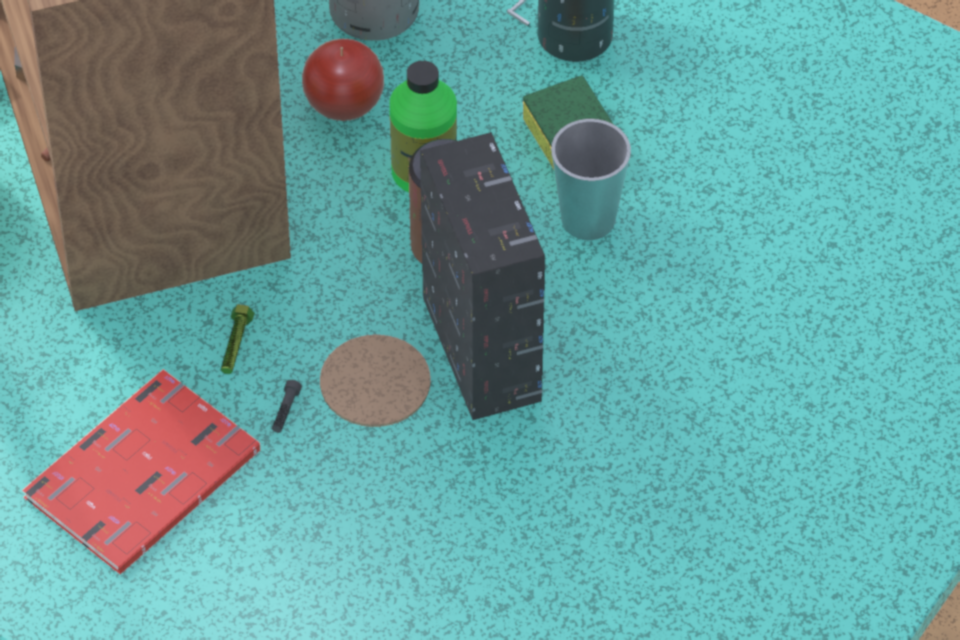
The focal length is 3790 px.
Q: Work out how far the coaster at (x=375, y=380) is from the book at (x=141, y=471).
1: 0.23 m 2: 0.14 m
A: 1
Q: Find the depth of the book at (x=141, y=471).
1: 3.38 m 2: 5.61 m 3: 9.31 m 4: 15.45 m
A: 1
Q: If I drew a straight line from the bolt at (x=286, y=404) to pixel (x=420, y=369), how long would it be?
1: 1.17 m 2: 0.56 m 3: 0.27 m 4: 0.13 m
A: 4
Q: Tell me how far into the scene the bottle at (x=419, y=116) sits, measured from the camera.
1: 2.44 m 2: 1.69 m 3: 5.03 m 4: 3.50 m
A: 4
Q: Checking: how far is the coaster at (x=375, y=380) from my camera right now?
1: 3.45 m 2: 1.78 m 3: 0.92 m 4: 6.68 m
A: 1
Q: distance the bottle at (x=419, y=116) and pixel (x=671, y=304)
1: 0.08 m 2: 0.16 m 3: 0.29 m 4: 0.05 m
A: 3
